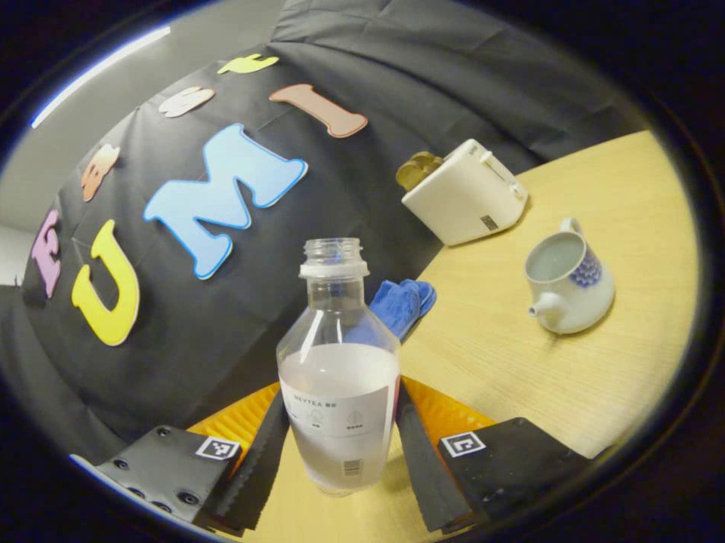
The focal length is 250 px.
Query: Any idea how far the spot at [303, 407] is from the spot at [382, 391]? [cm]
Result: Just about 3.8 centimeters.
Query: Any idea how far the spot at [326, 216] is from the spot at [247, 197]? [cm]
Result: Just about 19.9 centimeters.
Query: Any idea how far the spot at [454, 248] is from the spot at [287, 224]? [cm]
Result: Just about 40.6 centimeters.
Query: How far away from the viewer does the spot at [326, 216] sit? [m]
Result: 0.542 meters.
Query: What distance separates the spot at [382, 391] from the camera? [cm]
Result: It's roughly 9.7 centimeters from the lens.
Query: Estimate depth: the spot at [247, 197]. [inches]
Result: About 19.7 inches from the camera.
